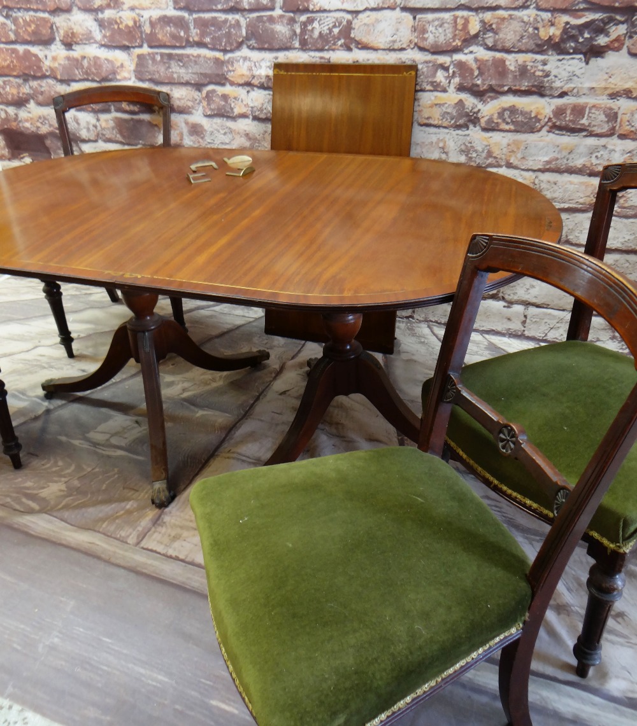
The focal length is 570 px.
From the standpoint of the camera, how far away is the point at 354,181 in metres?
1.53

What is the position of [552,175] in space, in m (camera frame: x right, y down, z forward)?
(0.80, -0.64, 1.94)

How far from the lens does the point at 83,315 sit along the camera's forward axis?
8.20 ft

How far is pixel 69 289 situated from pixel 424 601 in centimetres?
249

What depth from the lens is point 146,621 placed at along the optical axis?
4.04 ft

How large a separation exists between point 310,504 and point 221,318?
1.71 meters

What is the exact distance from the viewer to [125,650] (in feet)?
3.86

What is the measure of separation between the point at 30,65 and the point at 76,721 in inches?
96.6

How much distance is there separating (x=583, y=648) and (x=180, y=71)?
225cm

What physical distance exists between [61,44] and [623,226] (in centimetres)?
228

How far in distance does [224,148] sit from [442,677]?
1685 millimetres

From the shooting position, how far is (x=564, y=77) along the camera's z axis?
1.79 meters

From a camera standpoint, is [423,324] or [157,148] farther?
[423,324]

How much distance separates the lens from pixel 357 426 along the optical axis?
5.96 feet

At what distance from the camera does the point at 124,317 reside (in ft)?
8.16

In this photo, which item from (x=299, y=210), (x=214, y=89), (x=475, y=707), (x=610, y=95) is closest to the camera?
(x=475, y=707)

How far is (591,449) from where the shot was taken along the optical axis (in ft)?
3.20

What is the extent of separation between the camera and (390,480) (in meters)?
0.95

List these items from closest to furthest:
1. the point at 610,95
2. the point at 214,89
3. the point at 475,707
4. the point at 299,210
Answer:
the point at 475,707, the point at 299,210, the point at 610,95, the point at 214,89

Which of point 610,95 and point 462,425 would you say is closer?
point 462,425

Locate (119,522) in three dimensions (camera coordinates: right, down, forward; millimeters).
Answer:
(-515, 412, 1473)

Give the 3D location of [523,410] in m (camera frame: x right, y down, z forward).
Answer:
(0.39, 0.09, 1.07)

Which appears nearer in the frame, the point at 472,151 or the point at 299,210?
the point at 299,210
